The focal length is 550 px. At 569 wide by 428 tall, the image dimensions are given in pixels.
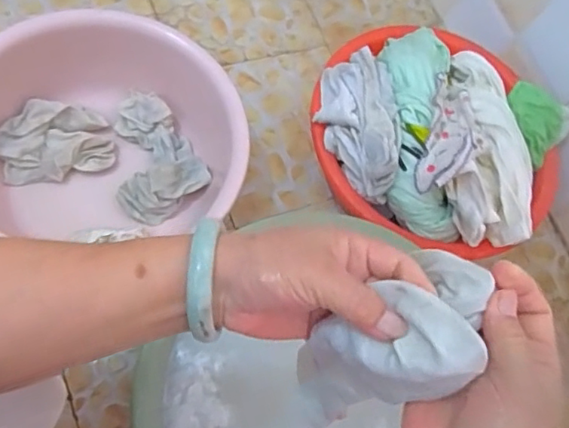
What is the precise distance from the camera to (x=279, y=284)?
31.3 centimetres

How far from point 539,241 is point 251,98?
57.5cm

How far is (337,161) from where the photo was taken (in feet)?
2.71

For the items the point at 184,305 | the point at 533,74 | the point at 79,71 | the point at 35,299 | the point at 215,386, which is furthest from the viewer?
the point at 533,74

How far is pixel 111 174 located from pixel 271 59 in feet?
1.22

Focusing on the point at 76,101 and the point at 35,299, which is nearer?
the point at 35,299

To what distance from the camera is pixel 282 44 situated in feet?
3.39

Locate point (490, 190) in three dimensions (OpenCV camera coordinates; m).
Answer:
(0.288, -0.033, 0.784)

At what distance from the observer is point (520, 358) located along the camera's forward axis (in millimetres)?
298

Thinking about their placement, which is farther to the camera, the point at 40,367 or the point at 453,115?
the point at 453,115

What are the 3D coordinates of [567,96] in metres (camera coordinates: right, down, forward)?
(0.467, -0.194, 0.926)

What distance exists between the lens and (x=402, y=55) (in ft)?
2.77

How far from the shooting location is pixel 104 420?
740mm

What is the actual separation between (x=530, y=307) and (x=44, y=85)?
2.408ft

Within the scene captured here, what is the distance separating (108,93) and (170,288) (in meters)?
0.61

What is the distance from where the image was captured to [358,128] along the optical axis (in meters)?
0.79

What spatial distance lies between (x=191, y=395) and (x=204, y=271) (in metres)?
0.39

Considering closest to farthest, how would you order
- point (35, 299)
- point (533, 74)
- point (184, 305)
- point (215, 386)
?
point (35, 299)
point (184, 305)
point (215, 386)
point (533, 74)

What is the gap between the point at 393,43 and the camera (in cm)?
86.4

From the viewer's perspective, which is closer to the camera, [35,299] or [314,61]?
[35,299]

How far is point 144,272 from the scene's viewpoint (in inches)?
12.55

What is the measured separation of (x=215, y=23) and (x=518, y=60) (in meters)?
0.56

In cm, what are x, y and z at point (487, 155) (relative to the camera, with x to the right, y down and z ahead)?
(28.8, -8.3, 79.5)
